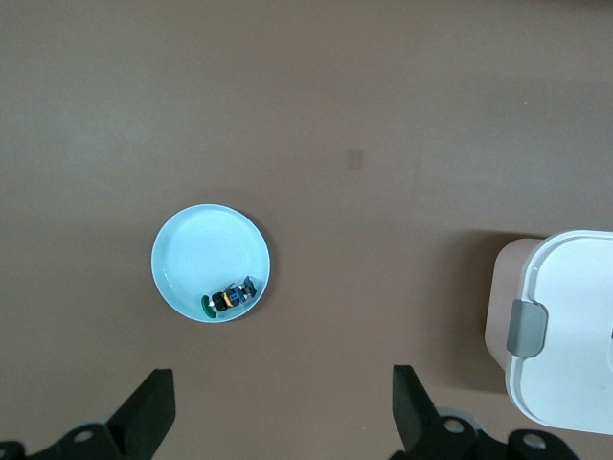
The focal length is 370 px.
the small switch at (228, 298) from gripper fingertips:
40.7 centimeters
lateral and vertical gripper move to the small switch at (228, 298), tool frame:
11.1 centimeters to the left and 6.8 centimeters down
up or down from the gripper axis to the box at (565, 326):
Down
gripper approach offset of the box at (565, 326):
25.1 centimeters
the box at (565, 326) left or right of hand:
Right
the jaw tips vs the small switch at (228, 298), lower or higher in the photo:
Lower
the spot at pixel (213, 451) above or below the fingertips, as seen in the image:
Below
